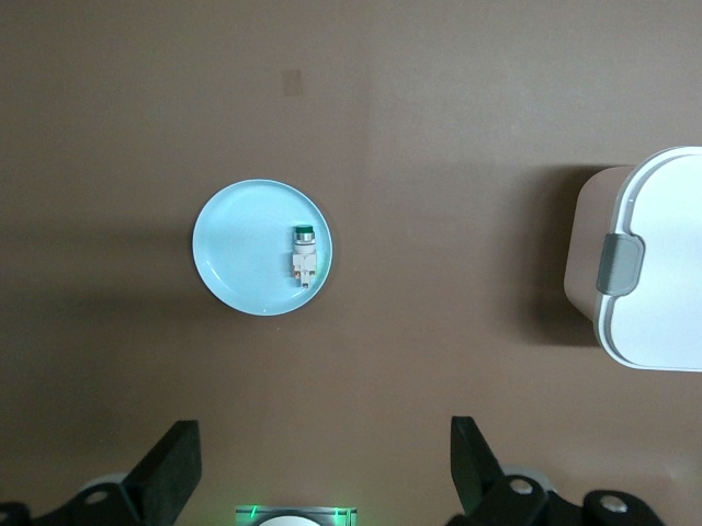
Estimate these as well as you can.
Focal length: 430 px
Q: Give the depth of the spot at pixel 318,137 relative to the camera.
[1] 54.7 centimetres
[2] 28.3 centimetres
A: [1] 54.7 centimetres
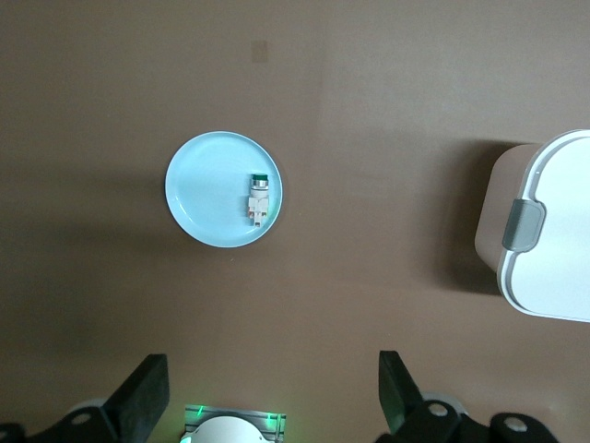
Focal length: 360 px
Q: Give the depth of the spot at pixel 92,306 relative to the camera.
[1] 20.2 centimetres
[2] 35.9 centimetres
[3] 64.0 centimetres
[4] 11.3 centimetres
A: [3] 64.0 centimetres
